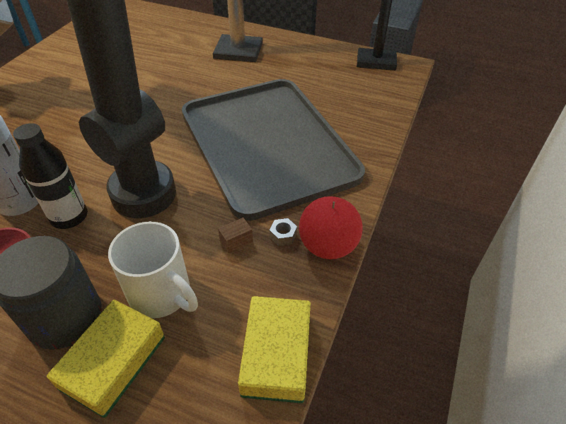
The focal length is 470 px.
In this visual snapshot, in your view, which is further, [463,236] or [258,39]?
[463,236]

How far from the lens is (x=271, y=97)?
0.847 metres

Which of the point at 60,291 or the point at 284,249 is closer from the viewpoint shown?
the point at 60,291

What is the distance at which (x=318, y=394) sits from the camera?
1.142m

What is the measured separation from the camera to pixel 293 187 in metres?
0.694

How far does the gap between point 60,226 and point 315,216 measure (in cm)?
34.8

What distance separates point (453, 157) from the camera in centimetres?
173.2

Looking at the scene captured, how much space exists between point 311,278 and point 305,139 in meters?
0.270

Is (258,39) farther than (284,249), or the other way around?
(258,39)

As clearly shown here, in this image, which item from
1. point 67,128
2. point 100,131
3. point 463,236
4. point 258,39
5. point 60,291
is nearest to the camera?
point 60,291

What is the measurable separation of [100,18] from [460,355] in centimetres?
110.2

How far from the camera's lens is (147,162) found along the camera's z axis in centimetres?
61.6

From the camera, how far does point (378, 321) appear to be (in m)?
1.277

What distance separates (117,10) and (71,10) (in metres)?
0.042

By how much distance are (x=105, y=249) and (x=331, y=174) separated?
33.9 centimetres

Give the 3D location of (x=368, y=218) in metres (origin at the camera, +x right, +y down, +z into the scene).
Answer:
(0.120, 0.008, 0.659)

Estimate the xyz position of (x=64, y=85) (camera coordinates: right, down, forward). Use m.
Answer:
(-0.407, -0.237, 0.875)

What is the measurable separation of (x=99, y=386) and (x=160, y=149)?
0.400m

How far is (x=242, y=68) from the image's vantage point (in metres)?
0.917

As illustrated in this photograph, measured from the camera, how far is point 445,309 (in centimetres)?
130.2

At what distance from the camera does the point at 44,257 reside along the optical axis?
47.8cm

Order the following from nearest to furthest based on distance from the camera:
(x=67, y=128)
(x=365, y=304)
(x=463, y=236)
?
(x=67, y=128) < (x=365, y=304) < (x=463, y=236)

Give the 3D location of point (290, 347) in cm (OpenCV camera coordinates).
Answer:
(0.8, 14.2, 49.0)
